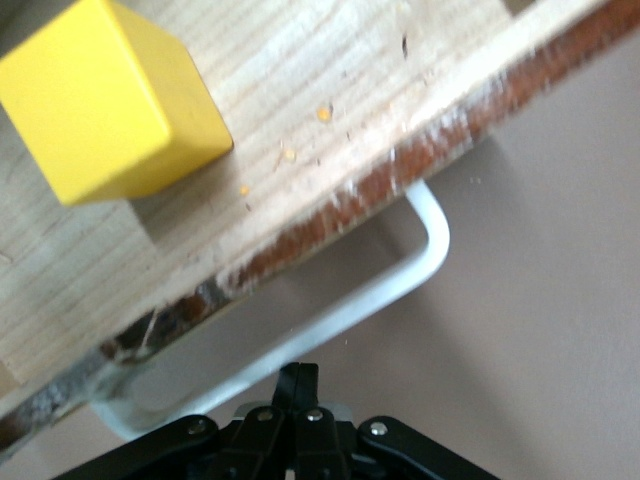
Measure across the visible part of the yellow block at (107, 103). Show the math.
Physical size ≈ 7.0 cm
Edges: (29, 150), (188, 55)
Size in the image = √((188 − 29)² + (150 − 55)²) = 185 px
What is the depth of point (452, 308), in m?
0.276
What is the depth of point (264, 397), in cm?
31.6
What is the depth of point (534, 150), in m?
0.250
